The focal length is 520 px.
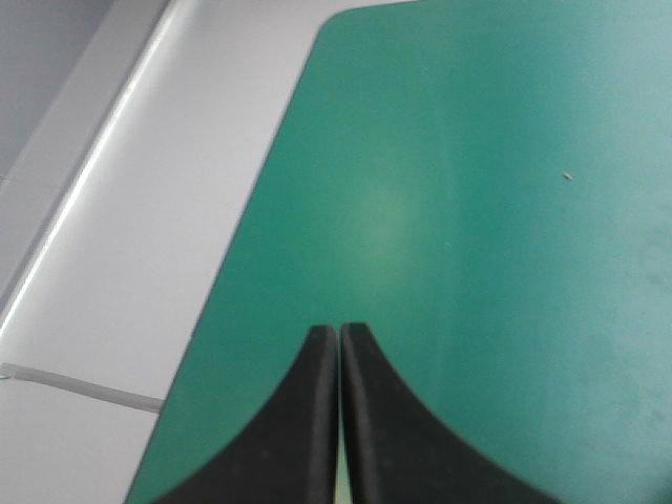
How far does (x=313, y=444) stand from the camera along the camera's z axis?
72 millimetres

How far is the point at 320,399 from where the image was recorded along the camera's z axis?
85 mm

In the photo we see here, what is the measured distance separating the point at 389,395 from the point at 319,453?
1.8cm

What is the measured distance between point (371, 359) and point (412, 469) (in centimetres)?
3.3

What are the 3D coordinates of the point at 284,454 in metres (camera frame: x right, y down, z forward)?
(-0.006, 0.030, 0.069)

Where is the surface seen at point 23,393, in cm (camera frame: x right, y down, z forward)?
(-26.1, 14.2, 44.5)

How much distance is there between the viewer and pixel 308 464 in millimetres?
66

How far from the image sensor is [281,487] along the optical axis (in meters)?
0.061

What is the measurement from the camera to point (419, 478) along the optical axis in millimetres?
62

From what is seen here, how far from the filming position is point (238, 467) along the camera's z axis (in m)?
0.066

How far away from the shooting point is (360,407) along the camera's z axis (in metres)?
0.083

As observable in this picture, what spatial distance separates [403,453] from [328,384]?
0.082ft

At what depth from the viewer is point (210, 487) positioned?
0.061 metres

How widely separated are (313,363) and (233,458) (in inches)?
1.16

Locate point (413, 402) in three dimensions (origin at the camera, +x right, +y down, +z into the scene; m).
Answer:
(0.013, 0.028, 0.083)

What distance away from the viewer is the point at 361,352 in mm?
100
